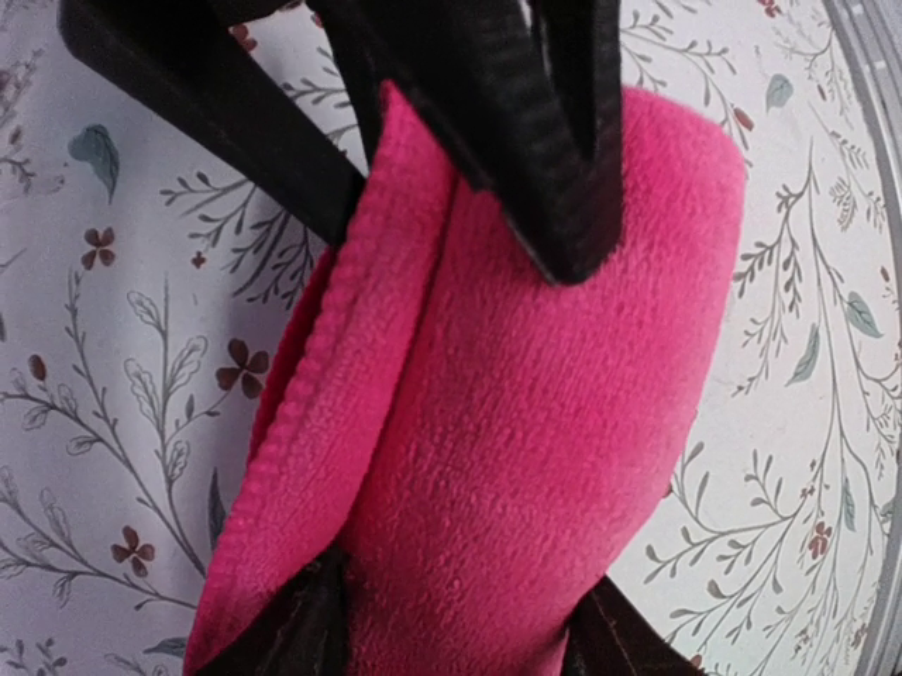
> Is the hot pink towel near (481, 426) at a distance of less than 10 cm from the tips of the gripper fingers?
A. No
B. Yes
B
